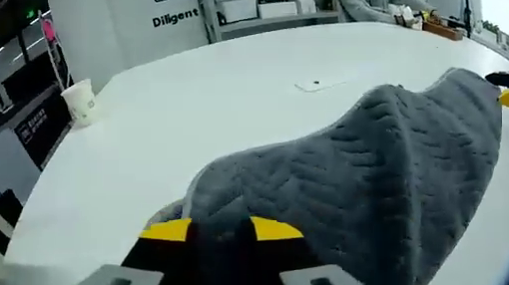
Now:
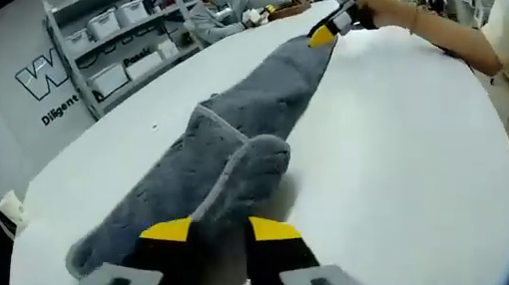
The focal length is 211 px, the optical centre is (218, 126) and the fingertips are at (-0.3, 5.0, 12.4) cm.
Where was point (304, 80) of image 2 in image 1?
[490, 129]
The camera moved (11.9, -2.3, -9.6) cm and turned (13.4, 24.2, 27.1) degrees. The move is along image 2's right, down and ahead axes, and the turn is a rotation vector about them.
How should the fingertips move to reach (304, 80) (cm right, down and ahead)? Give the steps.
Same point in image 1: (490, 129)
Lens distortion: too large to triangulate
Estimated depth ≈ 30.7 cm
Right of the camera ≈ 13.6 cm
Down from the camera ≈ -7.3 cm
From the fingertips = (right, down, depth) - fingertips = (13.6, -7.3, 30.7) - (-0.3, 5.0, 12.4) = (13.9, -12.3, 18.3) cm
Between the fingers? no
